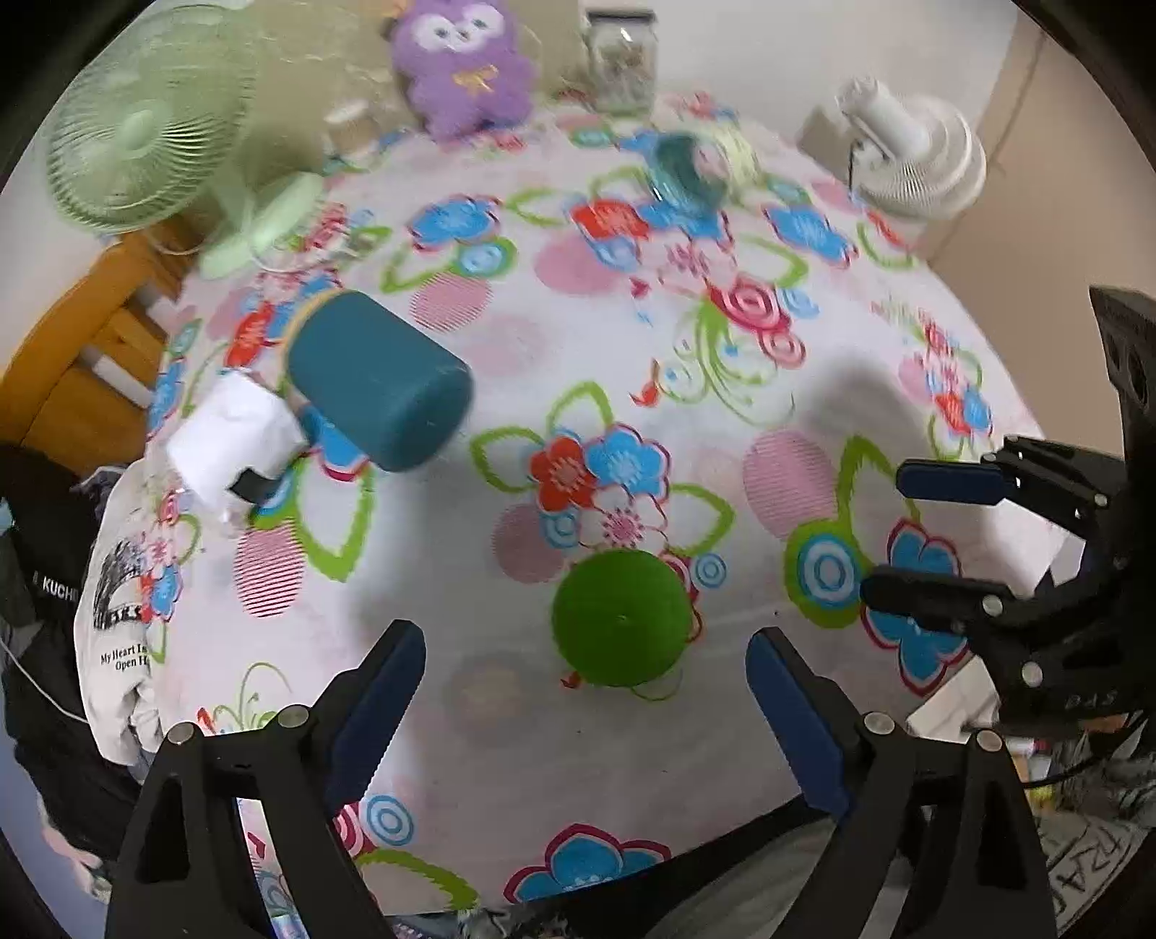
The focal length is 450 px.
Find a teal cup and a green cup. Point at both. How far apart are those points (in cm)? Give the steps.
Teal cup: at (380, 380), depth ≈ 17.8 cm
Green cup: at (618, 615), depth ≈ 14.8 cm
Offset in the image plane ≈ 13.8 cm
Depth offset = 17.8 - 14.8 = 3.0 cm
Total distance = √(offset in the image plane² + depth offset²) = √(13.8² + 3.0²) = 14.1 cm
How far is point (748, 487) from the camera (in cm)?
21.1
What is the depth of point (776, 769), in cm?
16.6
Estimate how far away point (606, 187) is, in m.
0.296
